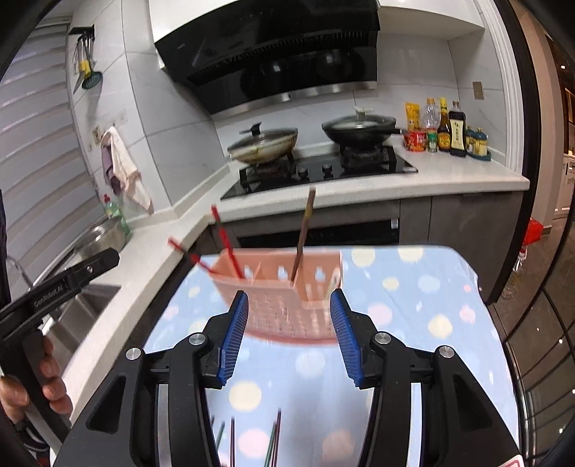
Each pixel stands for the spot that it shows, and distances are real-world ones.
the point at (292,294) → the point at (119,182) length:
0.87 m.
depth reading for the point at (453,271):
0.37 m.
camera depth of the point at (212,121):
1.10 m.
more remote of the point at (292,294) and the point at (354,160):
The point at (354,160).
the point at (334,338) vs the point at (119,182) nearer camera:
The point at (334,338).
est. distance the point at (287,288) to the point at (453,271):
0.36 m.
distance from camera to the point at (287,288):
0.26 m.
